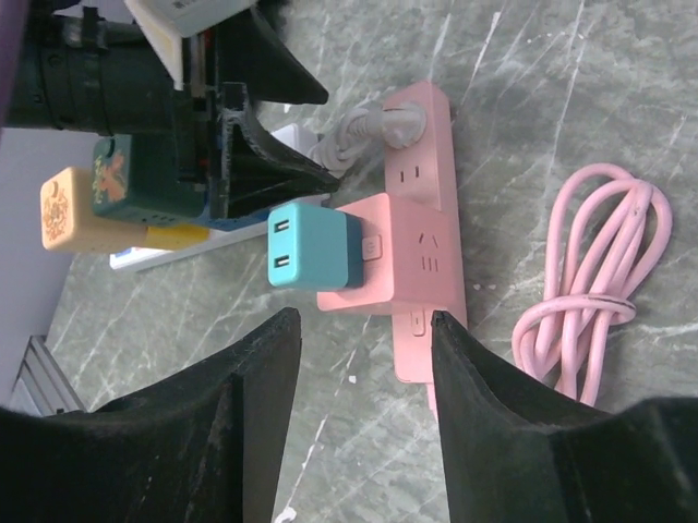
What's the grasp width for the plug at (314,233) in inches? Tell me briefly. roughly 1.9 inches
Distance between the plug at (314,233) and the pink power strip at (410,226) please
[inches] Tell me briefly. Around 2.3 inches, point to point.
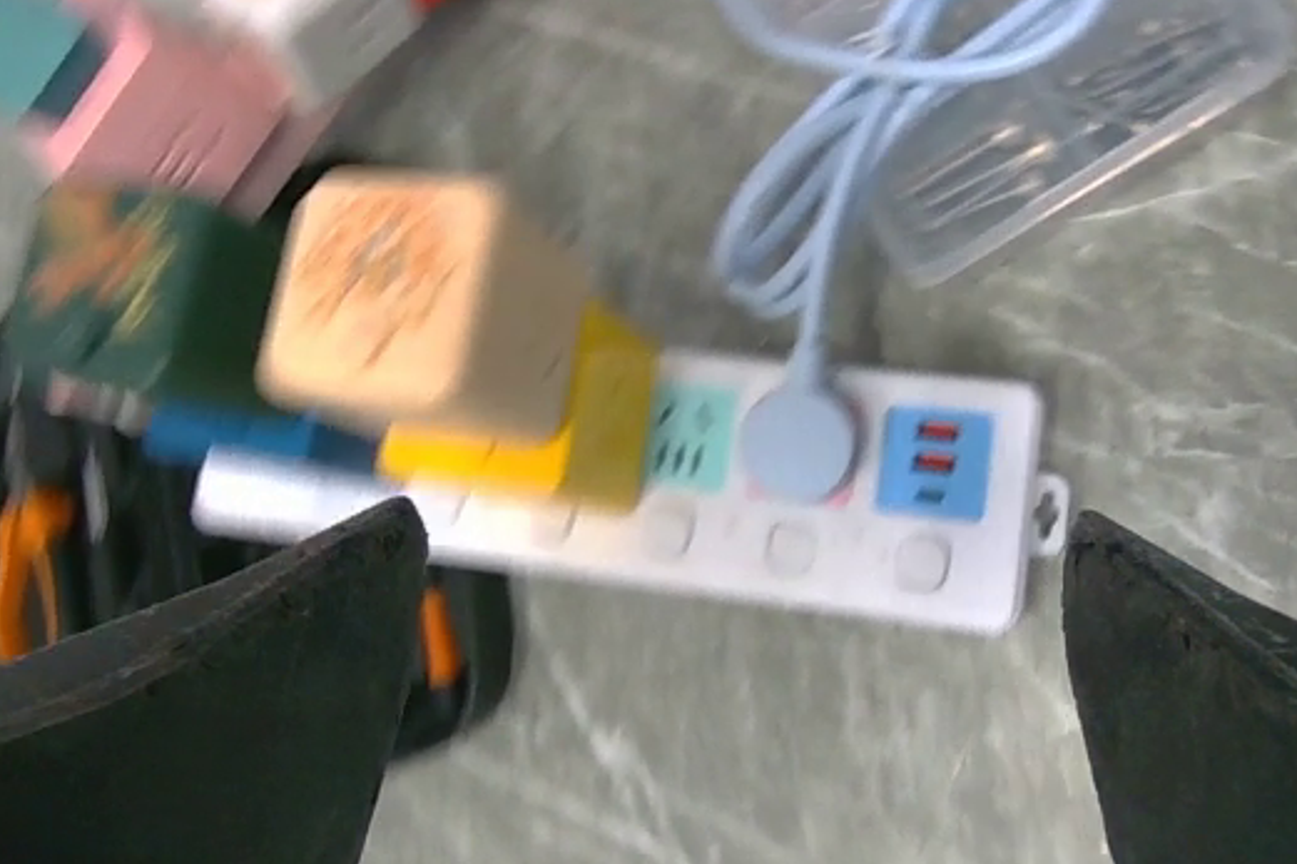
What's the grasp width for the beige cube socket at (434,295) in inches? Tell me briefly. roughly 3.0 inches
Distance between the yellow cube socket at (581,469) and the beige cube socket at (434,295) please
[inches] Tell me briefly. Around 3.3 inches, point to point.
